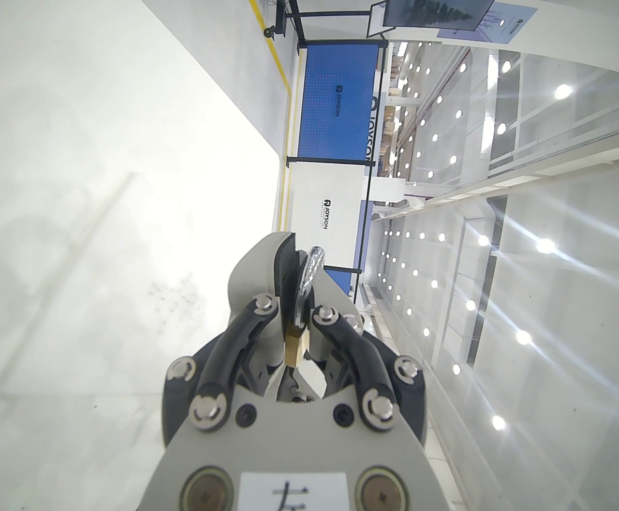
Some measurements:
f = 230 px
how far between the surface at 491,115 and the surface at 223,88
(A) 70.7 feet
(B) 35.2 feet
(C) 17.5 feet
C
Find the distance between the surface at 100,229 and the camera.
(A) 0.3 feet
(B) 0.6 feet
B
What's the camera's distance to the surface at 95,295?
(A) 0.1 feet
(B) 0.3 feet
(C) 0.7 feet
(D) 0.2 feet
C
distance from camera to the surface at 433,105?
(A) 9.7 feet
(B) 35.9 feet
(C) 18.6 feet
C
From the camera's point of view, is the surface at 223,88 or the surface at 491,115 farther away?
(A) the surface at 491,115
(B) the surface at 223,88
A
